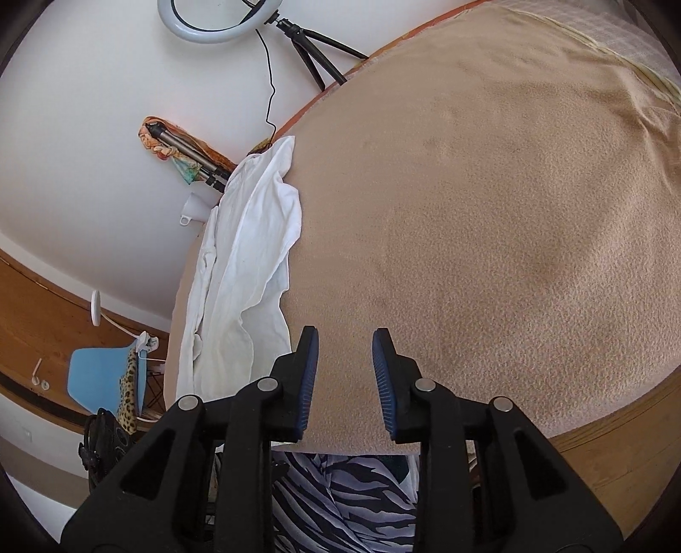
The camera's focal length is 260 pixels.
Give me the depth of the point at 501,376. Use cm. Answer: 10.3
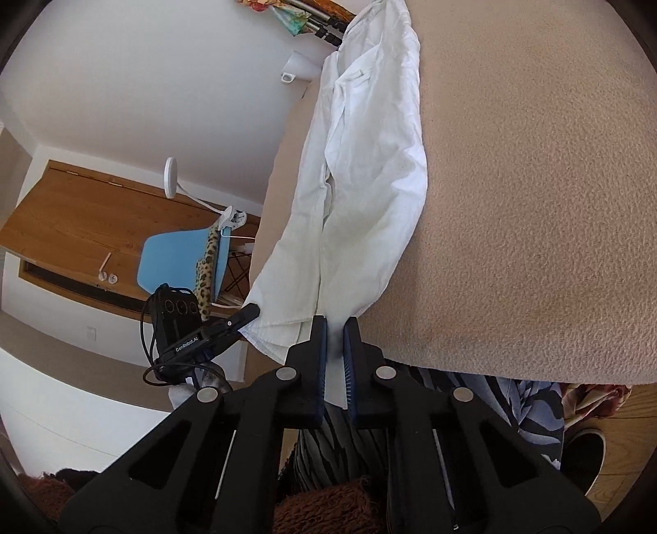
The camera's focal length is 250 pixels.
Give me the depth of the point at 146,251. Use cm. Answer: 97.2
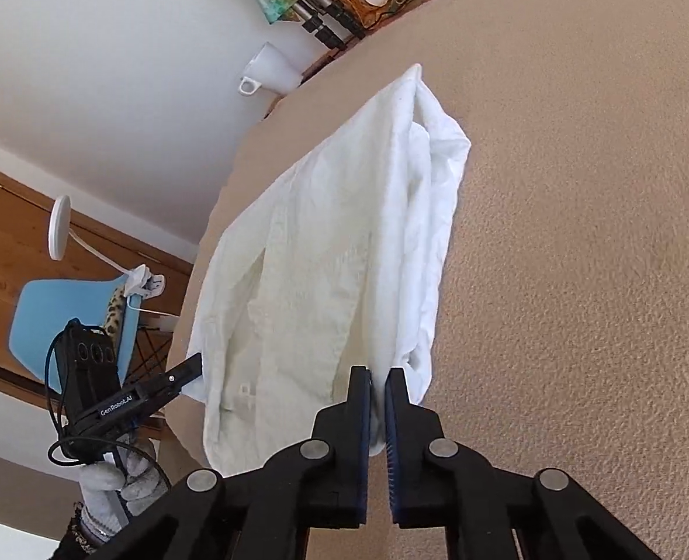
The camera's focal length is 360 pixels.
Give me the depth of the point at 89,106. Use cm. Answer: 76.8
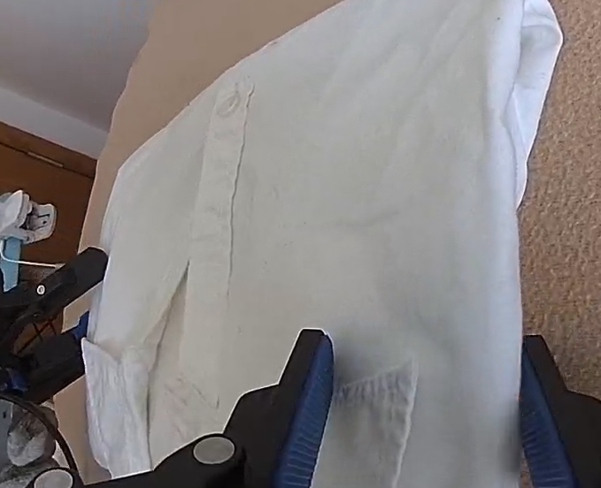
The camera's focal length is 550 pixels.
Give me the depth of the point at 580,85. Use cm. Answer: 12.3
